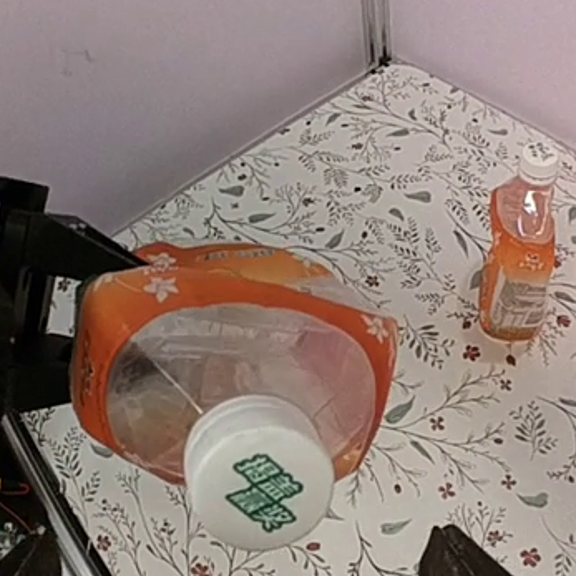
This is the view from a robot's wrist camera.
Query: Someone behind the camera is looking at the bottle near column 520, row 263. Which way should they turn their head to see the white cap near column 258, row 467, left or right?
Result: Left
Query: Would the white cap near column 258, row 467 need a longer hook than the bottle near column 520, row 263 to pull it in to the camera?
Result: No
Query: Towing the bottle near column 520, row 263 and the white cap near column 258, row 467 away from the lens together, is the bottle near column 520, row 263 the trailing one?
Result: No
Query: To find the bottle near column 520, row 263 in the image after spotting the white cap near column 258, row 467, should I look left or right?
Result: Right
